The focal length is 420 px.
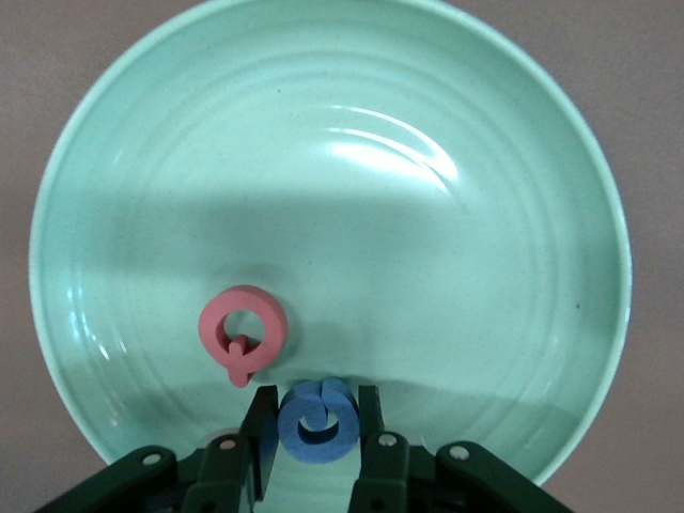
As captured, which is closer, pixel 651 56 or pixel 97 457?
pixel 651 56

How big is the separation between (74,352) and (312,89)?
127 mm

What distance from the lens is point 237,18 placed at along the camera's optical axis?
12.4 cm

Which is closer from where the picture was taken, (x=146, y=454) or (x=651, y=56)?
(x=146, y=454)

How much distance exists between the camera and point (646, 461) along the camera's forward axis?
16.6 centimetres

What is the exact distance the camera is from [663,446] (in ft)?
0.54

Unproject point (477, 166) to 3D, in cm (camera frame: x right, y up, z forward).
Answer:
(4.7, 3.2, 14.5)

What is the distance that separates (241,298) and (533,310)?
10.7 centimetres

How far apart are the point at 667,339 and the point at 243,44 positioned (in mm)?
187

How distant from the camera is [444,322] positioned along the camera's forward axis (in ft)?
0.51

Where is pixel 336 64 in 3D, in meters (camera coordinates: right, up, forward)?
(-0.003, 0.066, 0.140)

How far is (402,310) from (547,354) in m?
0.05

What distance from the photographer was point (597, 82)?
0.14m

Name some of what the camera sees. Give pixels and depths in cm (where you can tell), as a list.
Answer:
- pink-red ring letter (243, 332)
- pale green plate (482, 268): 15.2 cm

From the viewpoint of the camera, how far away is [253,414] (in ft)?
0.44

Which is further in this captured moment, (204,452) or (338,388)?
(338,388)

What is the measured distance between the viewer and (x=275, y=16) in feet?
0.41

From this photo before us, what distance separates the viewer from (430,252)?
0.500ft
